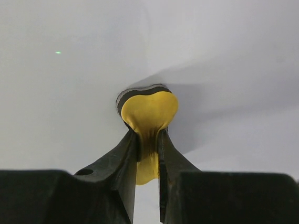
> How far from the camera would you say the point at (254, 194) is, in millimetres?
32
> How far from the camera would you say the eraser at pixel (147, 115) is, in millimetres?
127
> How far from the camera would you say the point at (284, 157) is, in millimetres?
203
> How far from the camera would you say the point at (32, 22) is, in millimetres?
128
